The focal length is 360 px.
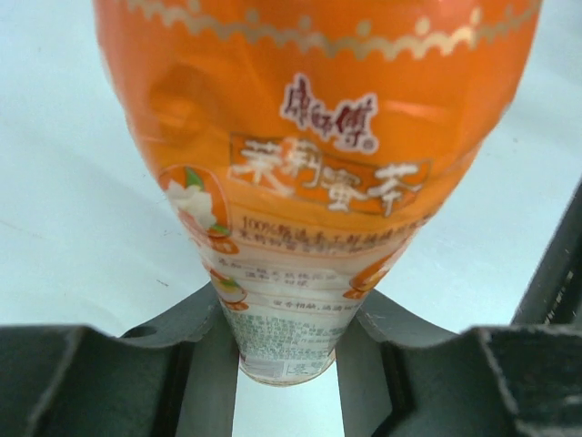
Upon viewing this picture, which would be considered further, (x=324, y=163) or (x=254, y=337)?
(x=254, y=337)

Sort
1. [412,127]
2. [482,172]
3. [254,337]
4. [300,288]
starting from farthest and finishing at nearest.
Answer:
[482,172]
[254,337]
[300,288]
[412,127]

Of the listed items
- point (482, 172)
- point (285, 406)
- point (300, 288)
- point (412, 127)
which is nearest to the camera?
point (412, 127)

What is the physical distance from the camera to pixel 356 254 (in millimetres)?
63

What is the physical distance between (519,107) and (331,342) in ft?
0.916

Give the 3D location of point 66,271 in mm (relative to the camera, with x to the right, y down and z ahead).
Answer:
(-183, 41, 283)

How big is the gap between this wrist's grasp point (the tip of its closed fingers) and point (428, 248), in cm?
15.7

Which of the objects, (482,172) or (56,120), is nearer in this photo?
(482,172)

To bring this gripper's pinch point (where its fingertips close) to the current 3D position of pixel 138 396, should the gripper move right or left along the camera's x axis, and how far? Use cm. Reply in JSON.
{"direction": "left", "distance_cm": 2.0}

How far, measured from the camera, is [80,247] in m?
0.287

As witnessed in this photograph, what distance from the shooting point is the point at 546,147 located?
27.6 cm

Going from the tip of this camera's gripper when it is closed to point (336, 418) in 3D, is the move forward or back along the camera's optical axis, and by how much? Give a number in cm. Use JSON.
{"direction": "forward", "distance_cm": 10.0}

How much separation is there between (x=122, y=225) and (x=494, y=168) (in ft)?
0.985

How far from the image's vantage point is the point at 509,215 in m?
0.268

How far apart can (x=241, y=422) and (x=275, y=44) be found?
27.0cm

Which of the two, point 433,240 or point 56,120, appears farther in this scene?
point 56,120

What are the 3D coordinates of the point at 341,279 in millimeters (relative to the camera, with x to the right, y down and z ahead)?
(10, 12, 72)

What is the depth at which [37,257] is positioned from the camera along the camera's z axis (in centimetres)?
28.8

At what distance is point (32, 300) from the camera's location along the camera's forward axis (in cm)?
28.1

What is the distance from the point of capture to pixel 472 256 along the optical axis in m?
0.264

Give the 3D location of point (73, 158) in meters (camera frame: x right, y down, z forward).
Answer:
(-0.190, -0.054, 0.303)

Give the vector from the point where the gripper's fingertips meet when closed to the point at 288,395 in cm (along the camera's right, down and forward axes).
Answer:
(-0.2, 10.7, 10.5)

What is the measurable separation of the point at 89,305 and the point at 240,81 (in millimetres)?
290

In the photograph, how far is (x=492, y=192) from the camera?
0.273m

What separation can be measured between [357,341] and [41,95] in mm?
366

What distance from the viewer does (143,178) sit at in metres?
0.295

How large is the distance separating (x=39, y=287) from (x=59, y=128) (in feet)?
0.450
